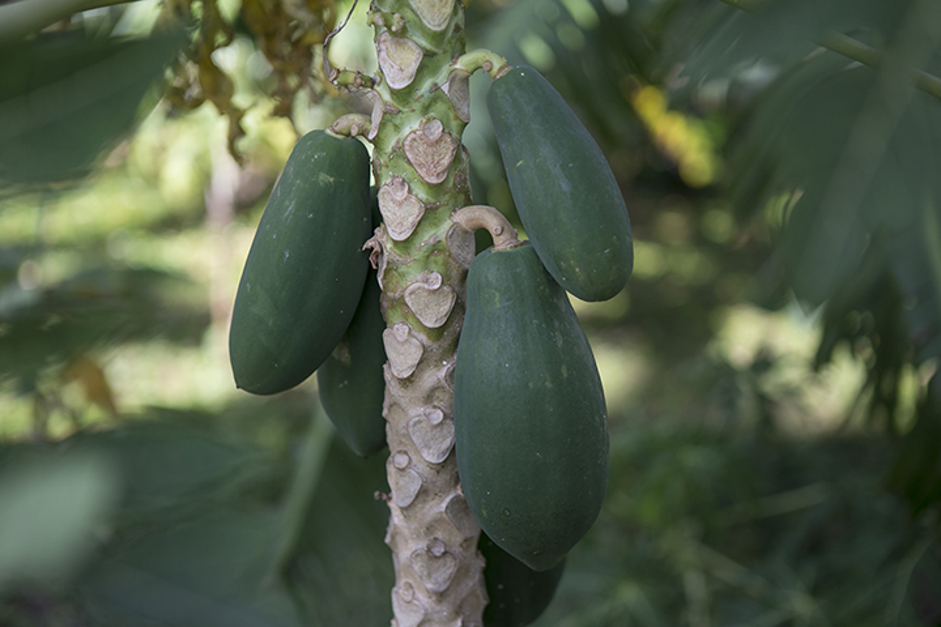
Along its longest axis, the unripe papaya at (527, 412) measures 23.1 centimeters.
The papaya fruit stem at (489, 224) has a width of 1.7 centimeters.
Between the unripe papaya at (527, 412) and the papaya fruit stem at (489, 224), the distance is 15.6 centimeters.
